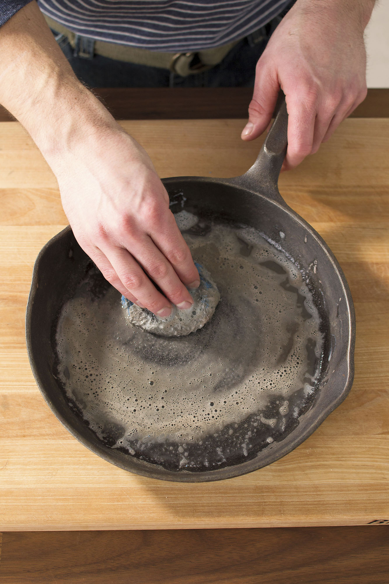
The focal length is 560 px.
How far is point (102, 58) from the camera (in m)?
0.586
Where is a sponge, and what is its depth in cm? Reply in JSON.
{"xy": [179, 316], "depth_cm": 47.0}
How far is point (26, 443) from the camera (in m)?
0.445
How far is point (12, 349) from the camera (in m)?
0.475
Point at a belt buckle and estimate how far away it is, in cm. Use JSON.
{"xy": [186, 63], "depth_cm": 57.6}
